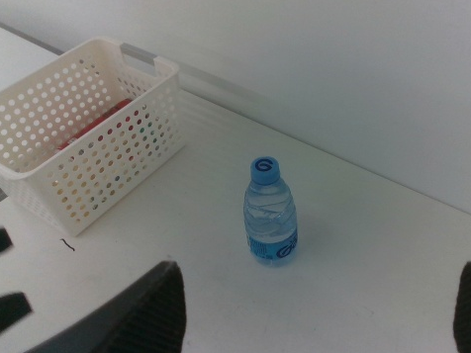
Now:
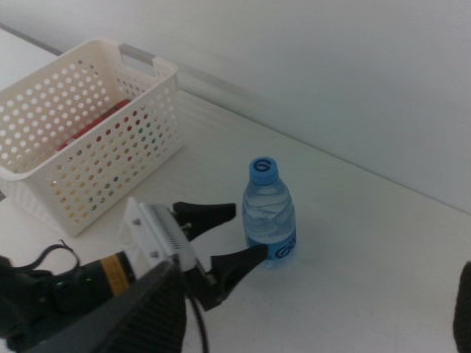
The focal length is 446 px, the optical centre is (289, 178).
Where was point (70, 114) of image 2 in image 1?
[71, 113]
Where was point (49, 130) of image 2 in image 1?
[51, 129]
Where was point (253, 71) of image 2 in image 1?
[254, 71]
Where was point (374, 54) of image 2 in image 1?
[375, 54]
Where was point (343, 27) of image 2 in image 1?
[345, 27]
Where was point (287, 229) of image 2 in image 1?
[288, 229]
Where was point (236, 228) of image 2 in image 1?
[238, 228]
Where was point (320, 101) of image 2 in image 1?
[321, 101]
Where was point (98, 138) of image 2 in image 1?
[100, 138]
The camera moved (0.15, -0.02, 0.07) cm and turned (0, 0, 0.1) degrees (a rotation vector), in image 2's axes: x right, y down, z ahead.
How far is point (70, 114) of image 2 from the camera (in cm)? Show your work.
Match in image 1: (71, 113)
Lens distortion: small
Corrected for the turn = (71, 113) rotated by (0, 0, -0.1) degrees = (71, 113)
Disparity in x = 71 - 70 = 1 px, too small to triangulate
Estimated depth ≈ 72.2 cm
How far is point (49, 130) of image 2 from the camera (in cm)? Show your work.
Match in image 1: (51, 129)
Lens distortion: small
Corrected for the turn = (51, 129) rotated by (0, 0, -0.1) degrees = (51, 129)
Disparity in x = 51 - 49 = 2 px, too small to triangulate
Estimated depth ≈ 70.5 cm
